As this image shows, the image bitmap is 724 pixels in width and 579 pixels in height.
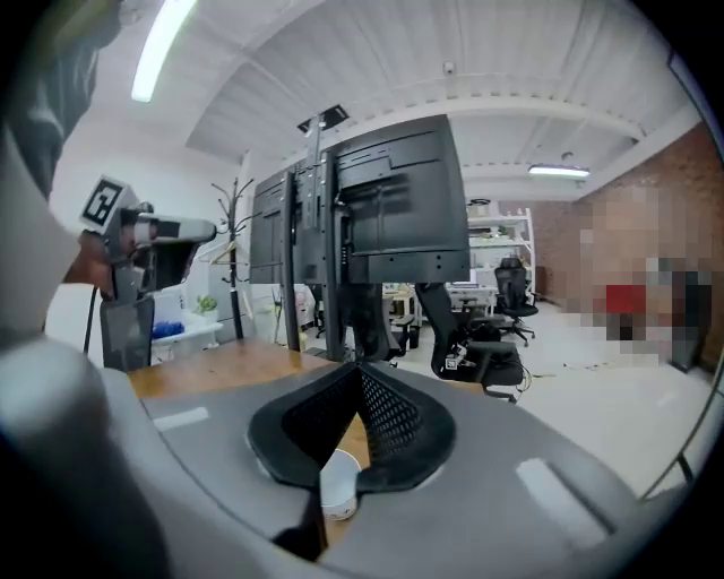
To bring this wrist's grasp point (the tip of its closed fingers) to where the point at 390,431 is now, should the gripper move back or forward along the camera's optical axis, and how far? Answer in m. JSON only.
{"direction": "back", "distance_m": 0.035}

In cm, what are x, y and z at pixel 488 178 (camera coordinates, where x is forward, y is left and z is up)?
(223.3, -217.2, 182.5)

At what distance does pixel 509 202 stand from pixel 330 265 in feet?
11.769

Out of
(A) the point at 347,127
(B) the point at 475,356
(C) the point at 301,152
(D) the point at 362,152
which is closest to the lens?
(D) the point at 362,152

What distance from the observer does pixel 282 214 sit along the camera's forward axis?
61.9cm

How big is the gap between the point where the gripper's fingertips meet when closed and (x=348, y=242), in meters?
0.557

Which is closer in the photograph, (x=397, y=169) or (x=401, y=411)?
(x=401, y=411)

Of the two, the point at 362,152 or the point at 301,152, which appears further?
the point at 301,152

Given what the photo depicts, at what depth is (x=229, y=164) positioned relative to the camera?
1.714 meters

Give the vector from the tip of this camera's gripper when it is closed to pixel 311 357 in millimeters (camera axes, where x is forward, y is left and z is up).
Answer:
(458, 169, -208)

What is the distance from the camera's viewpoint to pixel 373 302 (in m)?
1.046

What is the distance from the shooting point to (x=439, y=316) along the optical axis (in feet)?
3.256

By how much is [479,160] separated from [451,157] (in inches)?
108.25

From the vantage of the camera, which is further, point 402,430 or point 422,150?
point 422,150

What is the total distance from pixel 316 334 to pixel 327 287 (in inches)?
99.62

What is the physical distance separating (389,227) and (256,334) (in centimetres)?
209.4

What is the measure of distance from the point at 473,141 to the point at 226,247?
3.129 meters

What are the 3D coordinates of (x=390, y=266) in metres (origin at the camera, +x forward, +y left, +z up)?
(0.544, -0.096, 0.059)

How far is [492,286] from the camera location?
7.218ft

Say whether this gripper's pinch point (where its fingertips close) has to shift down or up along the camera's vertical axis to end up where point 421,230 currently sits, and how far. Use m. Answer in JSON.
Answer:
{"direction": "up", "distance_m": 0.229}

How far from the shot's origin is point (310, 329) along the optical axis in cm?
303.8

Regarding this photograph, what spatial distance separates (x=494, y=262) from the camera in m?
2.505

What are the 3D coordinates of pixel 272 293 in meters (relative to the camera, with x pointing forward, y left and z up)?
(2.096, 1.175, -0.117)

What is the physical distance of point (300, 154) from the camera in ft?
6.700

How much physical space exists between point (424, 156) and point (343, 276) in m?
0.524

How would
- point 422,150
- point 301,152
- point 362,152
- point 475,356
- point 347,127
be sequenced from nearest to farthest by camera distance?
point 422,150
point 362,152
point 475,356
point 347,127
point 301,152

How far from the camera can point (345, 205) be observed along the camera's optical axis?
612 millimetres
